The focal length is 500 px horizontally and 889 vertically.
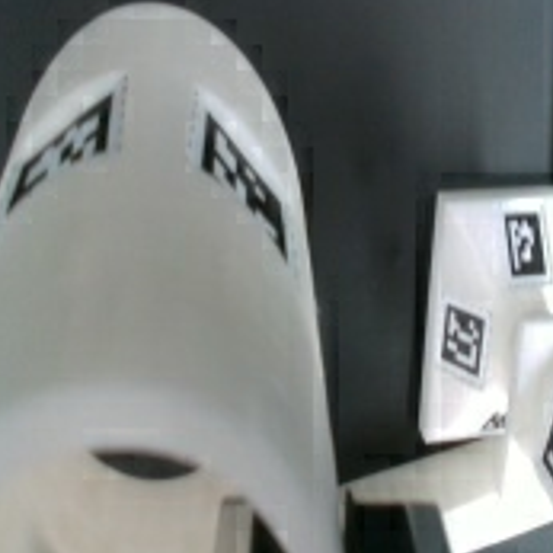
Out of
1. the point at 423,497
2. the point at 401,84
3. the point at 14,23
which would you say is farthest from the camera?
the point at 423,497

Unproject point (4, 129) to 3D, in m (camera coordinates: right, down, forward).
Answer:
(-0.125, -0.038, 0.237)

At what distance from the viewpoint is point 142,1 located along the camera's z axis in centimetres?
23.3

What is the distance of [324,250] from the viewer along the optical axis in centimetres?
27.2

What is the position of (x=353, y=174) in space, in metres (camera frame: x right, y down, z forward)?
(0.040, -0.030, 0.265)

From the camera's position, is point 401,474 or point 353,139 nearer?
point 353,139

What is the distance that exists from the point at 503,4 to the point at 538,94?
0.037 m

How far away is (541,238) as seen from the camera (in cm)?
27.0

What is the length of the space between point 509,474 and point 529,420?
0.067 ft

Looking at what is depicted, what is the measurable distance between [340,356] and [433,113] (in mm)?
90

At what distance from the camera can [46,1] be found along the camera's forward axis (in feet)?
0.747

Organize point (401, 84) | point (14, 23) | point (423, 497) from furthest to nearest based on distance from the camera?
point (423, 497) → point (401, 84) → point (14, 23)

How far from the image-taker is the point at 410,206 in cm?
27.3

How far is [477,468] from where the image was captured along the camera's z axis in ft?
0.963

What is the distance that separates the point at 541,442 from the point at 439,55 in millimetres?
117

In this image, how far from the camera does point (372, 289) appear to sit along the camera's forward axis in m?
0.281

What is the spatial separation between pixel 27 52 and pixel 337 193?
151mm

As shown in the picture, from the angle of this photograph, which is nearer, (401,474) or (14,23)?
(14,23)

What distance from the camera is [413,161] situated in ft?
0.878

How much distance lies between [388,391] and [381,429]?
15mm

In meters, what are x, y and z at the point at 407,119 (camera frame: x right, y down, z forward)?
(0.069, -0.046, 0.262)

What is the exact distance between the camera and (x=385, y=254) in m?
0.277
